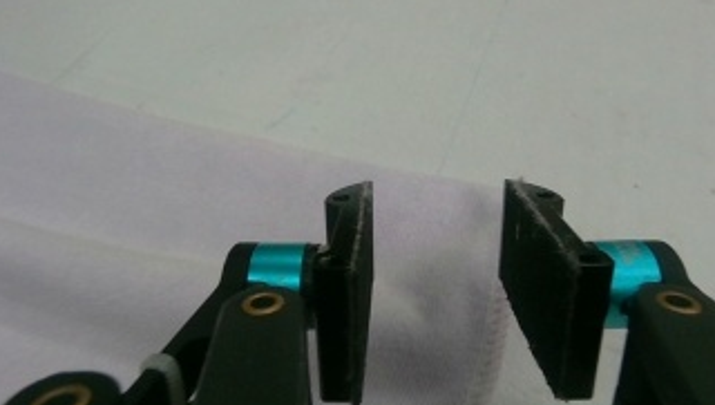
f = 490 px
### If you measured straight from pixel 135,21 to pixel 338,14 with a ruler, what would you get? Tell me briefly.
A string stretched from pixel 135,21 to pixel 338,14 would measure 11.7 cm.

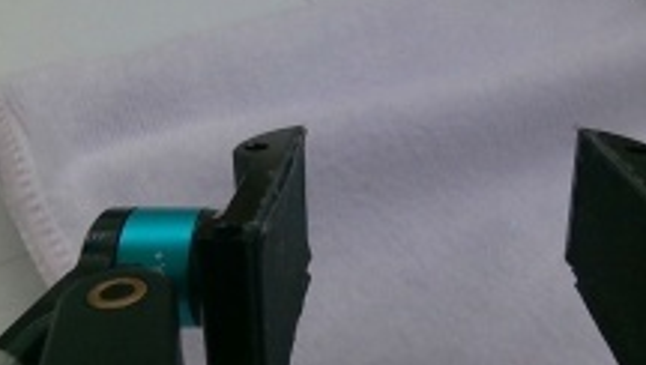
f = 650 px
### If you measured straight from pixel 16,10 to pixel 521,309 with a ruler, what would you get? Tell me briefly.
A string stretched from pixel 16,10 to pixel 521,309 would measure 17.3 cm.

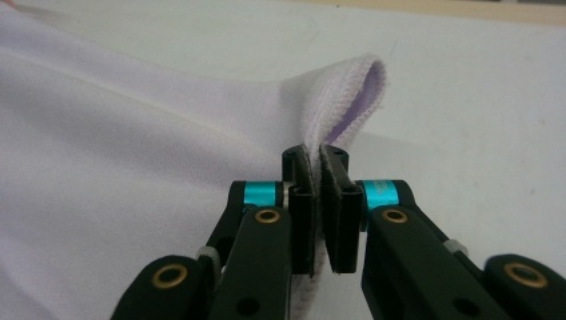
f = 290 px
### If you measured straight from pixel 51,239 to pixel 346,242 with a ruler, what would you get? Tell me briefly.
A string stretched from pixel 51,239 to pixel 346,242 would measure 16.4 cm.

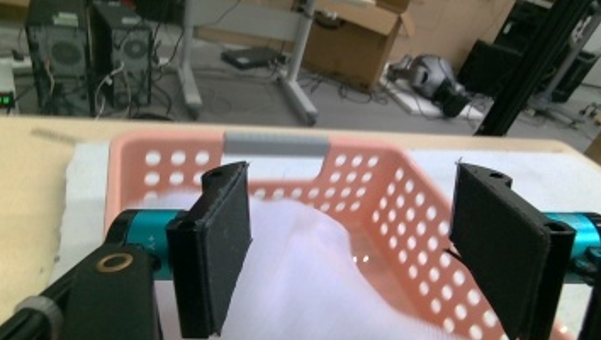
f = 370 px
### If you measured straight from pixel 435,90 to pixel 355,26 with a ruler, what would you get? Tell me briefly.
A string stretched from pixel 435,90 to pixel 355,26 would measure 73.7 cm.

